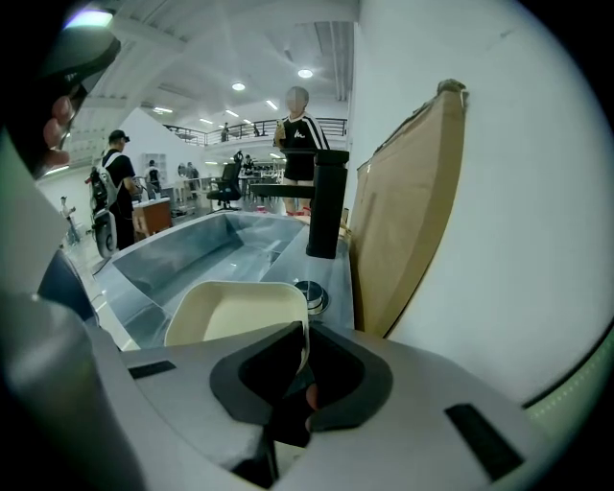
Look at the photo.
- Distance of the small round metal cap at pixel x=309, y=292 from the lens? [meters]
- about 0.172 m
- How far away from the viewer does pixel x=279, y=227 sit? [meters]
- about 0.481 m
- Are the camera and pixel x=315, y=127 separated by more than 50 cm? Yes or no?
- yes
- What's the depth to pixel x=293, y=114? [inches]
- about 38.4 in
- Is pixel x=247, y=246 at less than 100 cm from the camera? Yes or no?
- yes
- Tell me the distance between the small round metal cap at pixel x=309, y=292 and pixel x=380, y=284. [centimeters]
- about 8.3 cm
